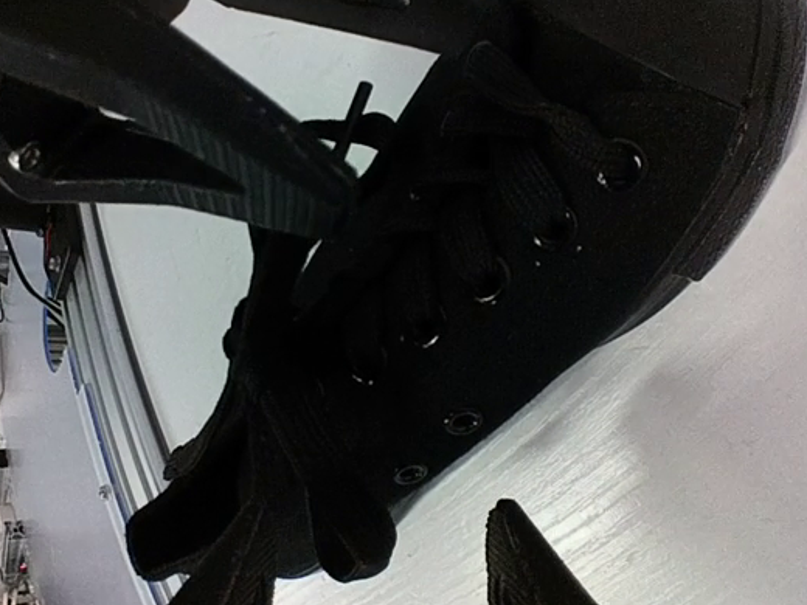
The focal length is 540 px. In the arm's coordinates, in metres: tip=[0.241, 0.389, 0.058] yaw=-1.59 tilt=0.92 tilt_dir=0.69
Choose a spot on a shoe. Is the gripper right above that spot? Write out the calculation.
Shoe: at (576, 163)
Spot straight below the gripper: (529, 465)
Error right in the image: about 0.035 m
Error up in the image: about 0.066 m
Image right, in the arm's axes = (cos(yaw), sin(yaw)) = (cos(-1.59), sin(-1.59)) = (-0.019, -1.000)
Image up, in the arm's axes = (-sin(yaw), cos(yaw)) = (1.000, -0.019)
Move = error right * image right + error up * image up = 0.035 * (-0.019, -1.000) + 0.066 * (1.000, -0.019) = (0.065, -0.036) m
Target = tip + move = (0.241, 0.389) + (0.065, -0.036) = (0.306, 0.353) m
Length of the move = sqrt(0.065^2 + (-0.036)^2) = 0.074 m
Lined up (within 0.02 m)? 0.074 >= 0.02, so no
